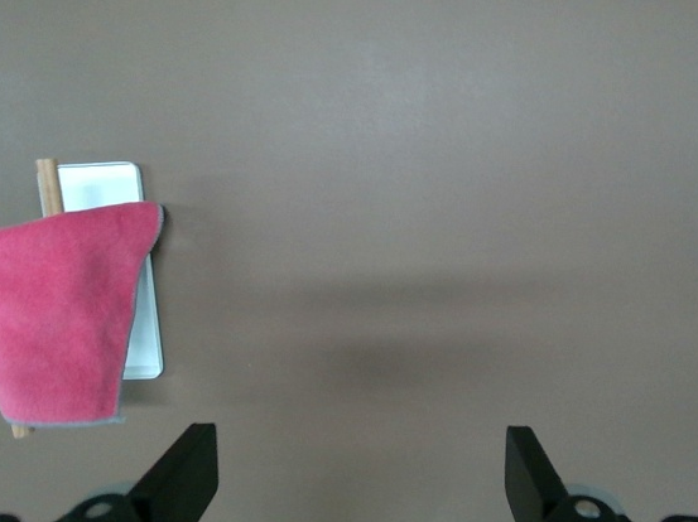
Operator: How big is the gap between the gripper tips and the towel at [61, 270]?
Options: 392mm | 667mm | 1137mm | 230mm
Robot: 392mm
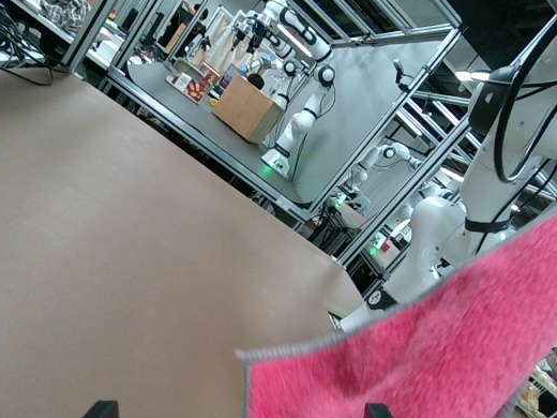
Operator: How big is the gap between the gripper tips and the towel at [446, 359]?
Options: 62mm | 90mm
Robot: 90mm
